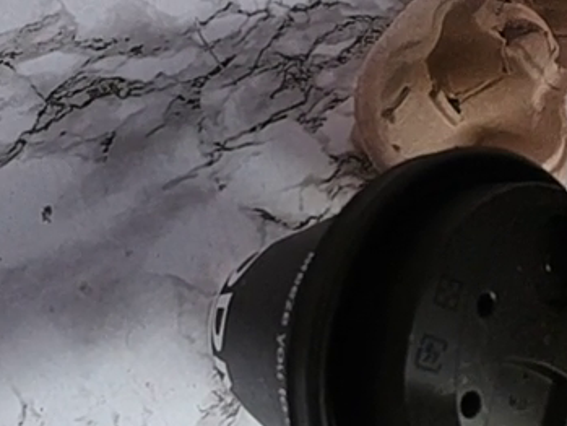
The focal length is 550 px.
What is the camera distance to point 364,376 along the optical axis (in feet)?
0.272

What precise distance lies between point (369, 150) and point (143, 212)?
7.9 centimetres

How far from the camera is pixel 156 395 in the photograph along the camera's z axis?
0.586ft

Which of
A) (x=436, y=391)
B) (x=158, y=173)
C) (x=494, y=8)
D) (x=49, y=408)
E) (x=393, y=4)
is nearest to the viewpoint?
(x=436, y=391)

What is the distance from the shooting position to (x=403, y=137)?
0.231 meters

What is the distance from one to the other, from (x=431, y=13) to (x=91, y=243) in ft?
0.477

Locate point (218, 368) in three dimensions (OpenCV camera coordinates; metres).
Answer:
(-0.023, 0.054, 0.188)

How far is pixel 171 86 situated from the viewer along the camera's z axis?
0.639ft

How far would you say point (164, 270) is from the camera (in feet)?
0.610

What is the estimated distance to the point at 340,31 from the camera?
0.228 metres

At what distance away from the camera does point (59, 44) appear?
18.0 cm

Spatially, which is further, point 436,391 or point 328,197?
point 328,197

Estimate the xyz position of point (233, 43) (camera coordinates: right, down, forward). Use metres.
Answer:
(-0.020, -0.066, 0.207)

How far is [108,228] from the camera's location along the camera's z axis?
0.590 ft

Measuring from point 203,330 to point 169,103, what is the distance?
82 mm

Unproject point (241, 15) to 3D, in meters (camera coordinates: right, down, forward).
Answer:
(-0.017, -0.079, 0.210)

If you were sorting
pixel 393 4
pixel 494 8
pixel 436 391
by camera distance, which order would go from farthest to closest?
pixel 393 4 → pixel 494 8 → pixel 436 391

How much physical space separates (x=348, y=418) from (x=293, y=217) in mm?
129

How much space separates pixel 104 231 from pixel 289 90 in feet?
0.296

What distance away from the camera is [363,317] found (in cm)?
8.6

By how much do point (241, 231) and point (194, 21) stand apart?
82mm

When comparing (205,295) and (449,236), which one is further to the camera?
(205,295)

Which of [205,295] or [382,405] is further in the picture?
[205,295]
